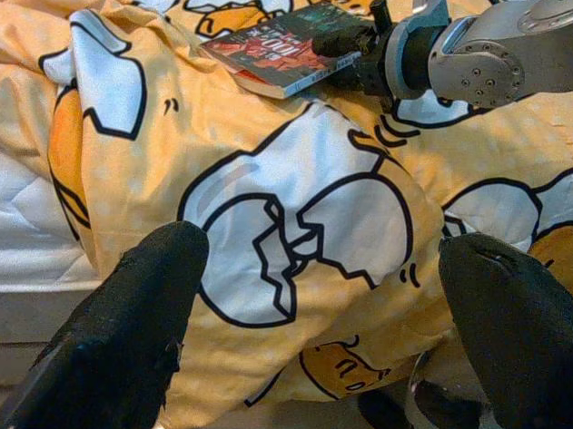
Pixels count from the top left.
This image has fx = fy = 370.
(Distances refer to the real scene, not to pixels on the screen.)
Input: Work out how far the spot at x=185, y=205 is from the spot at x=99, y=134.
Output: About 3.4 inches apart.
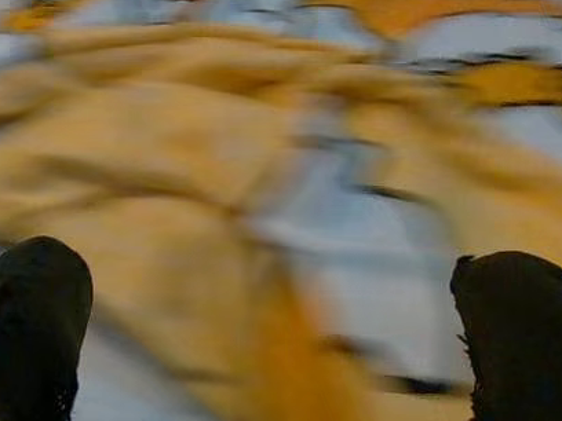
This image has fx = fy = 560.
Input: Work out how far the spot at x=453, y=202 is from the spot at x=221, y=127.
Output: About 4.6 inches apart.
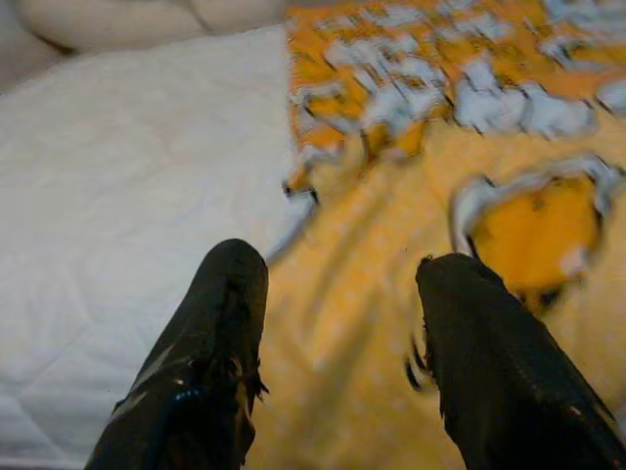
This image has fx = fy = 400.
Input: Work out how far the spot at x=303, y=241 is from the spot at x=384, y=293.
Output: About 3.2 inches apart.
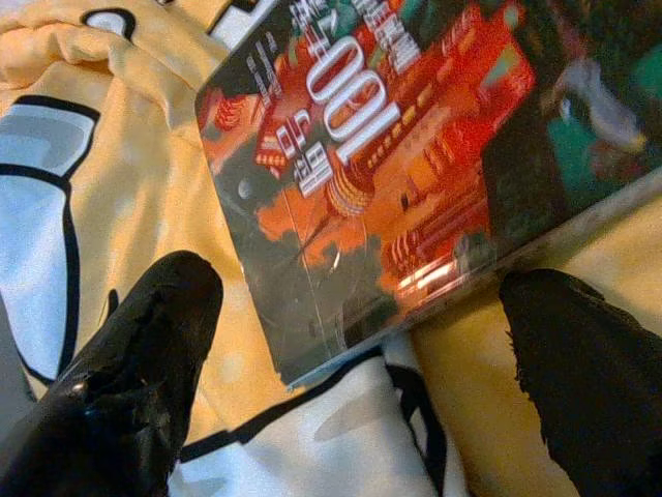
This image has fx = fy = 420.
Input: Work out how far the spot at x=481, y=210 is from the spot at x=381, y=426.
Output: About 2.3 inches apart.
